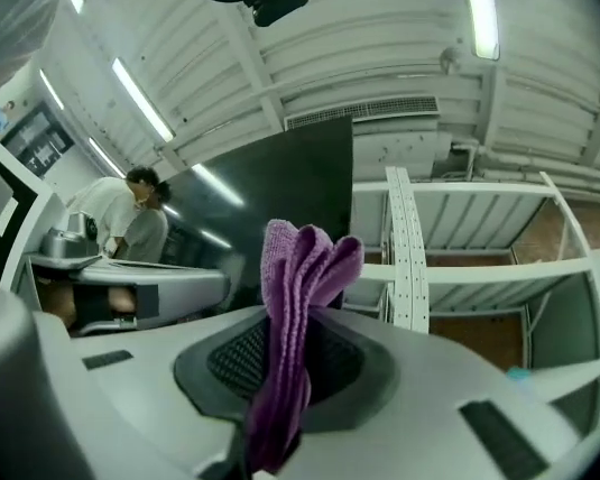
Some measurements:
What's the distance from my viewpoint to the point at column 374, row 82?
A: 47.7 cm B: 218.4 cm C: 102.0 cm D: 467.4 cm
C: 102.0 cm
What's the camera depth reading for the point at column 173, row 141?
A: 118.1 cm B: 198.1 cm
B: 198.1 cm
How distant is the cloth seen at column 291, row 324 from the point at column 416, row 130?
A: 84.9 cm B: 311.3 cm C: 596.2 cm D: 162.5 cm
D: 162.5 cm
